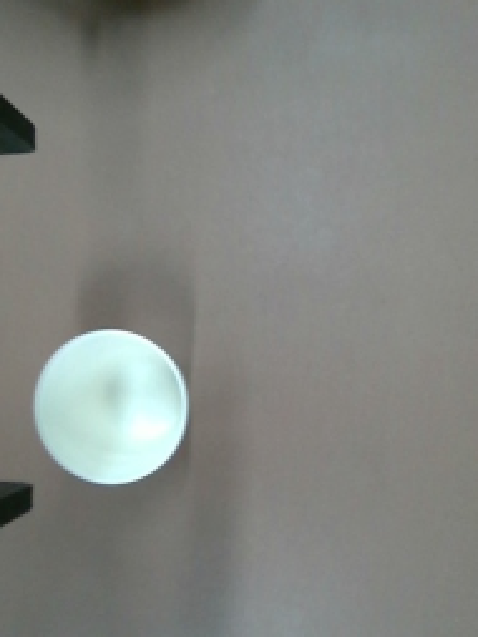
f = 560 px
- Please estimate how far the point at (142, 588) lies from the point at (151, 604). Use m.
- Approx. 0.012 metres
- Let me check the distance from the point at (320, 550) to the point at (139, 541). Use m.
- Approx. 0.115 metres
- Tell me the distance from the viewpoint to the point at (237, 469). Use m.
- Approx. 0.348 metres
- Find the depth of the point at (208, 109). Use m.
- Approx. 0.362 metres
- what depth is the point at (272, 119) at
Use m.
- Approx. 0.360 metres
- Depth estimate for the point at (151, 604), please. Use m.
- Approx. 0.345 metres
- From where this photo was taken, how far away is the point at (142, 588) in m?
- Approx. 0.346 metres
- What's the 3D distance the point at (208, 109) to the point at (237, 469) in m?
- Approx. 0.230 metres
